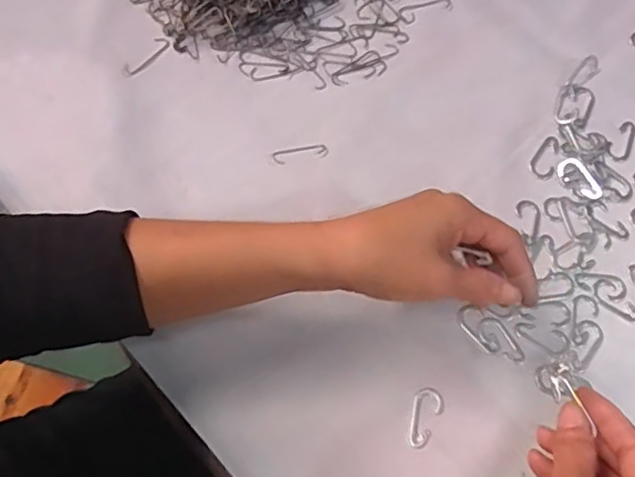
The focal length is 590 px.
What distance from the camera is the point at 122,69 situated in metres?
0.450

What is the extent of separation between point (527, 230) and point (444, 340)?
0.101m

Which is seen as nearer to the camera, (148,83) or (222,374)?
(222,374)

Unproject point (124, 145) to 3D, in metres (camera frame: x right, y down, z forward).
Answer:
(-0.142, -0.069, 0.440)

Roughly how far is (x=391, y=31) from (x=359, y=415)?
0.965ft

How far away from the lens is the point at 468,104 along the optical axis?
1.477 ft

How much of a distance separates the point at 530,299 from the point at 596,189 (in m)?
0.142

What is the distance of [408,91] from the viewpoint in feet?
1.492

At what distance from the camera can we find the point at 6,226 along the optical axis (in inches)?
12.76

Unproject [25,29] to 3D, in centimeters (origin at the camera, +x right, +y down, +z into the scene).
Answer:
(-22.7, -16.3, 46.5)

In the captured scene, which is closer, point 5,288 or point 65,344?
point 5,288

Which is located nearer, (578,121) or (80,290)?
(80,290)

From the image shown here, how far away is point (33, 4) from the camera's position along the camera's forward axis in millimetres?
472

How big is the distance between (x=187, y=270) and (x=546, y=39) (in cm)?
34.4

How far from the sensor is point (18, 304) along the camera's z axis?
0.990 ft

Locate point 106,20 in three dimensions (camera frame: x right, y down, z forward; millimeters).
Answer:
(-166, -172, 466)

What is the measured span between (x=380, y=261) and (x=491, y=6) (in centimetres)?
28.6

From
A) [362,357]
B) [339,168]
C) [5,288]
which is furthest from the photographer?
[339,168]

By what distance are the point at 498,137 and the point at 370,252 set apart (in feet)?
0.637

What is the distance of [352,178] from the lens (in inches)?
17.03

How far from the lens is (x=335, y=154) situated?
43.8 centimetres

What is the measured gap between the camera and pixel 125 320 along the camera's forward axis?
1.102 feet

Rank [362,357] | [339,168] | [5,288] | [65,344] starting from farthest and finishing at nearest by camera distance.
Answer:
[339,168] → [362,357] → [65,344] → [5,288]
